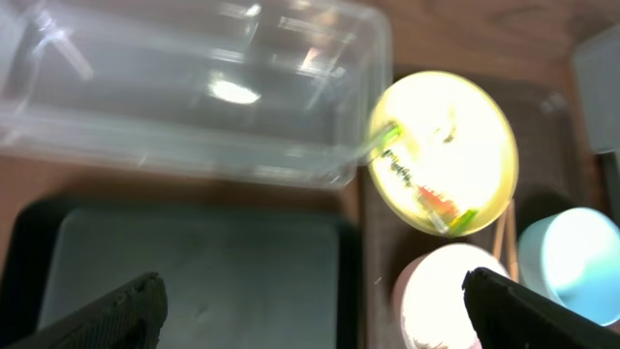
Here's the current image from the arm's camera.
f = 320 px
How far to go forward till I'm level with the yellow plate at 455,149? 10.9 in
Sideways adjustment for the yellow plate at 455,149? 6.7 in right
